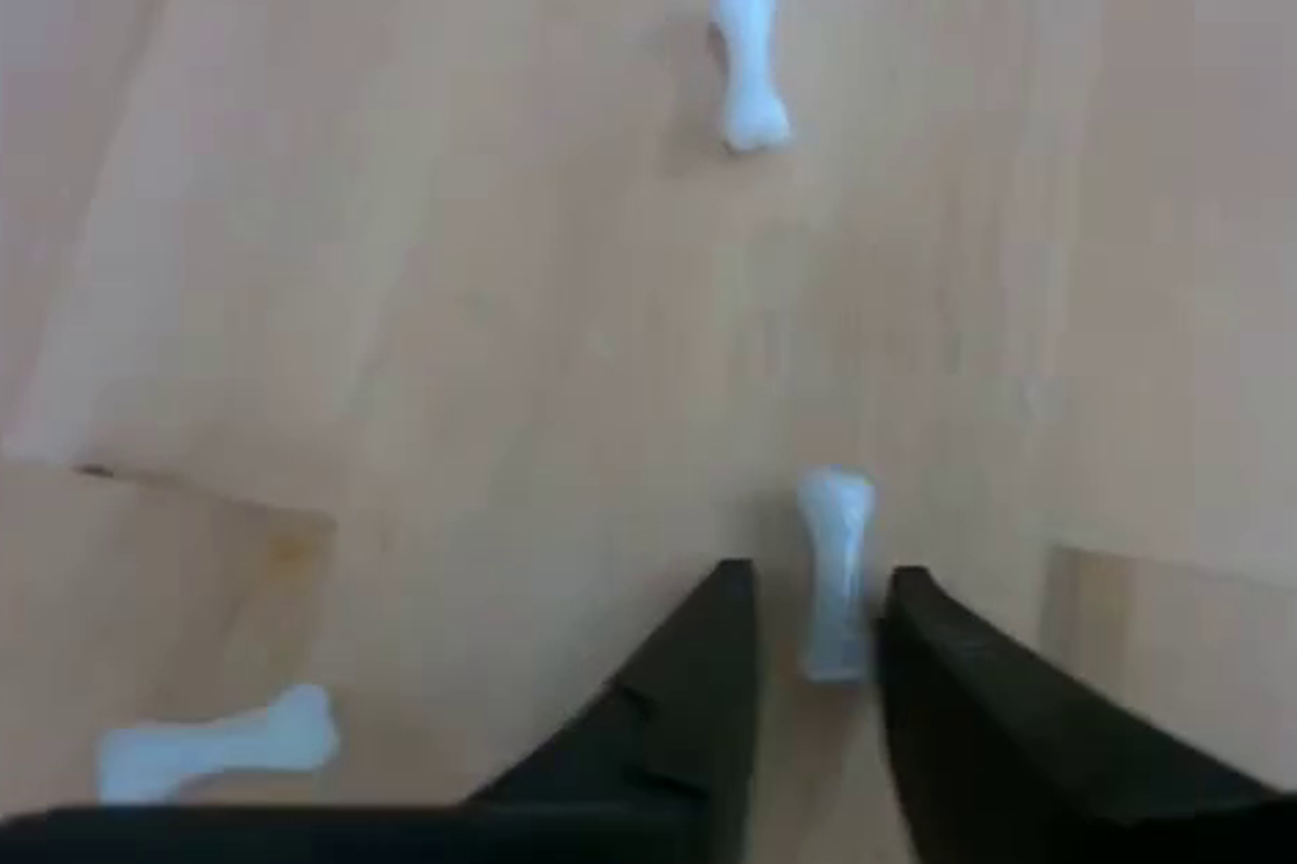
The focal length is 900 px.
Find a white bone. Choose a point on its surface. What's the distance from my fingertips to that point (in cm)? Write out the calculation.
Where the fingertips would meet: at (835, 623), depth ≈ 10.9 cm
White bone: at (277, 738), depth ≈ 9.6 cm
Ahead = object depth - fingertip depth = 9.6 - 10.9 = -1.3 cm
Right of the fingertips ≈ -6.2 cm
Down from the fingertips ≈ 1.1 cm
Straight-line distance = sqrt(ahead^2 + right^2 + down^2) = sqrt((-1.3)^2 + (-6.2)^2 + 1.1^2) = 6.4 cm
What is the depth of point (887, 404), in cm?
10.8
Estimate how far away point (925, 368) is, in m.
0.109
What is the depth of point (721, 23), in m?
0.117
